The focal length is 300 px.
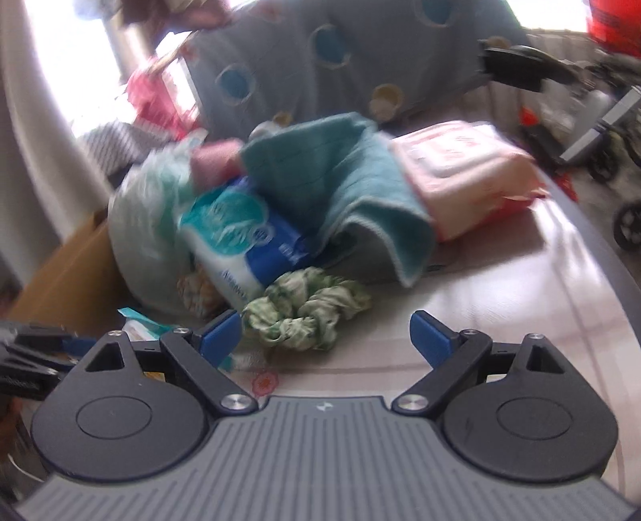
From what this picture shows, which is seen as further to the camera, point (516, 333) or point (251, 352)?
point (251, 352)

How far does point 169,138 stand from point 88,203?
2.273 feet

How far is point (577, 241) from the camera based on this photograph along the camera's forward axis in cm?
17.6

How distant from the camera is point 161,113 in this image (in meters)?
1.735

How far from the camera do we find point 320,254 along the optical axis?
9.58 inches

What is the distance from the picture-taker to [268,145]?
0.248m

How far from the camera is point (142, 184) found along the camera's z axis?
0.257 meters

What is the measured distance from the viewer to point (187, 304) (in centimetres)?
25.1

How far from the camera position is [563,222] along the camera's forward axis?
0.644 feet

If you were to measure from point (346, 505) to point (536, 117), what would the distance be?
131.8cm

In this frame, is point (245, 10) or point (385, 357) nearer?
point (385, 357)

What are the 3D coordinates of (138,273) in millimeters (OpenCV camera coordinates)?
(-186, 22, 250)

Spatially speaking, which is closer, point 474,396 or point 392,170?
point 474,396

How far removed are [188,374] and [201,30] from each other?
4.767ft

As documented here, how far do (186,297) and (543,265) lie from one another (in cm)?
30.1

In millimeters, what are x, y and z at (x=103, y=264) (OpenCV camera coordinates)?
(-282, 17, 297)

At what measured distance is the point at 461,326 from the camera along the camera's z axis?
0.172m
